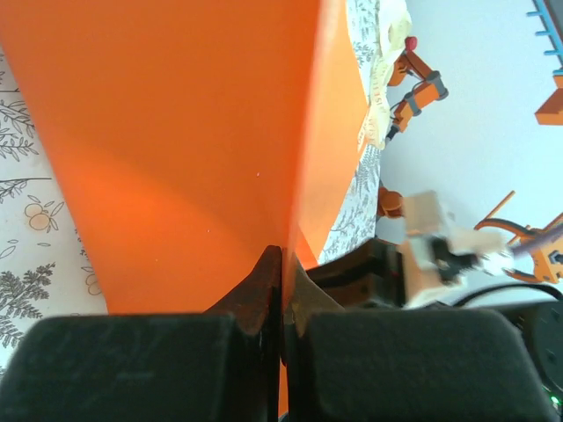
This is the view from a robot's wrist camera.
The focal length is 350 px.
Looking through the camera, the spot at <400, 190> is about 0.73 m away.
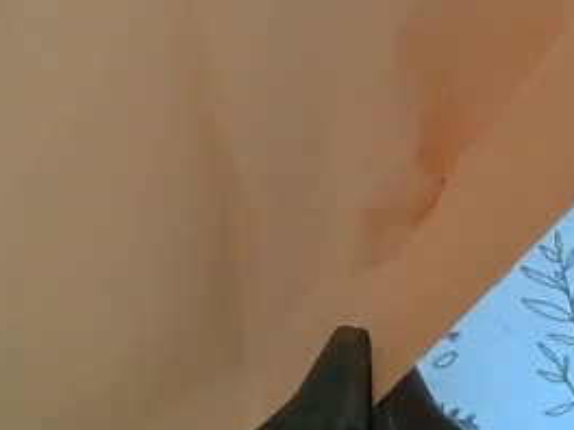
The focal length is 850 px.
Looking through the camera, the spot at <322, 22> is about 0.17 m away.
